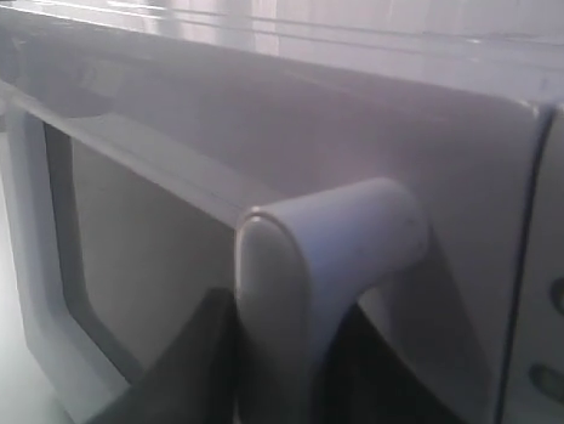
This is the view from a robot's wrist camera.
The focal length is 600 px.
Input: Determine whether the point at (482, 321) is positioned at a distance of less than 200 millimetres from the camera.
Output: yes
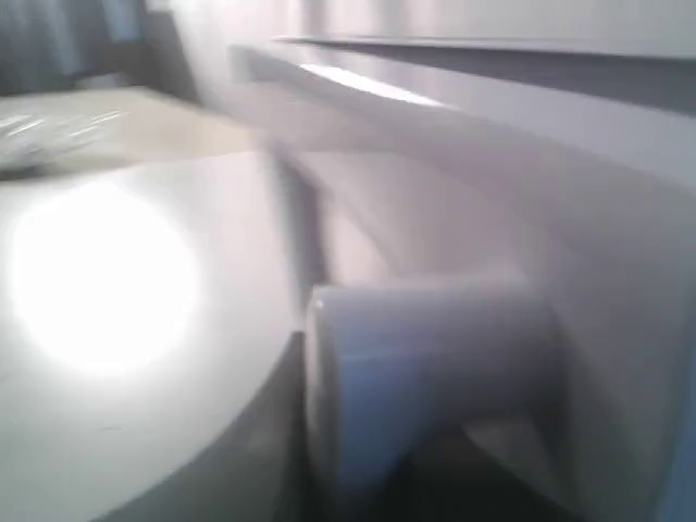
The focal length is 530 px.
Input: Determine whether the point at (446, 445) is positioned at a distance of less than 30 millimetres from the camera.
Output: no
